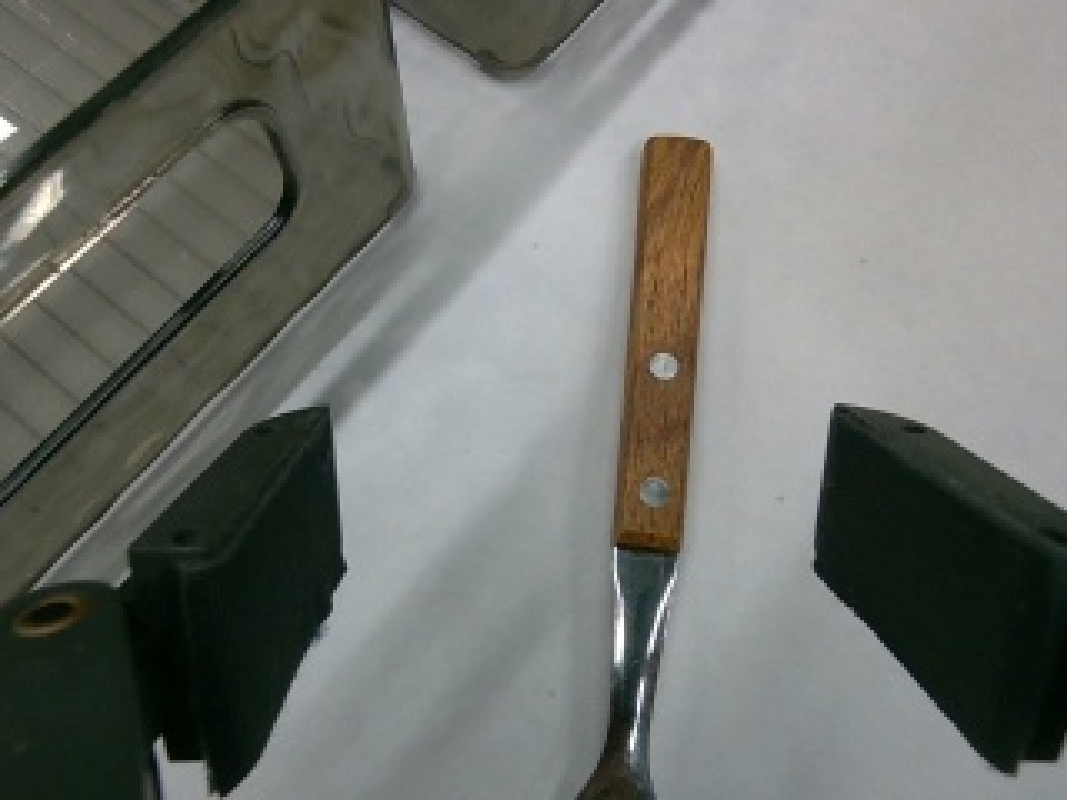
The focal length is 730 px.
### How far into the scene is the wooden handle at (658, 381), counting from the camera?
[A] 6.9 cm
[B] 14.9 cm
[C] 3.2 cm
[B] 14.9 cm

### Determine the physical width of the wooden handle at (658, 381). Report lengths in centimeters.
1.4 cm.

